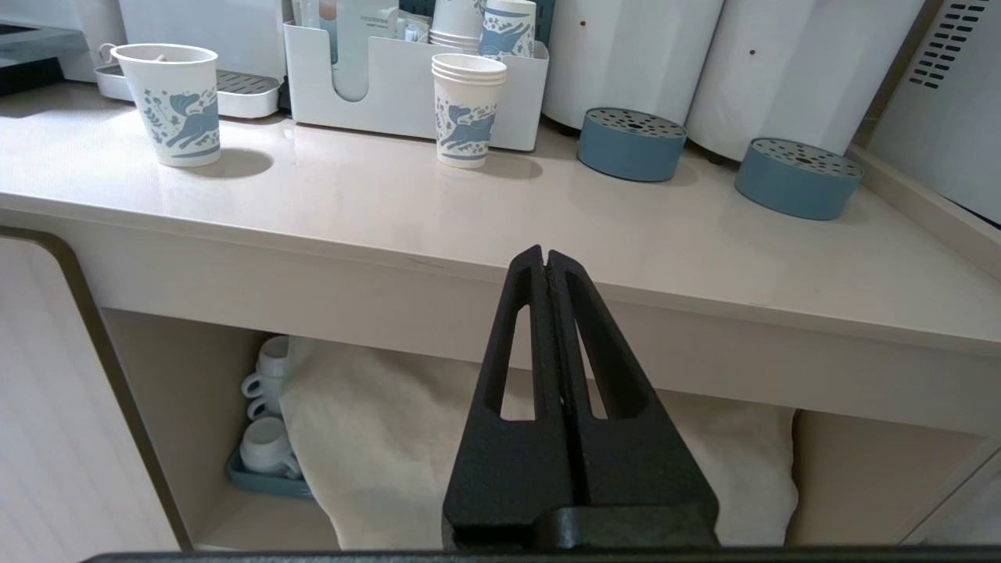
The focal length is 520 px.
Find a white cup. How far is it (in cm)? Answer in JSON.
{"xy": [266, 446], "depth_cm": 69.9}
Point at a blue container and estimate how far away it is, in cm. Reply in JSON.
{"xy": [798, 178], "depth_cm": 52.6}
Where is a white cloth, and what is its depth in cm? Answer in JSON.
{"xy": [373, 401], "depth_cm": 67.1}
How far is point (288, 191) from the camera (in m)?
0.437
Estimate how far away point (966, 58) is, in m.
0.613
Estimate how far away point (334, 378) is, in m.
0.678
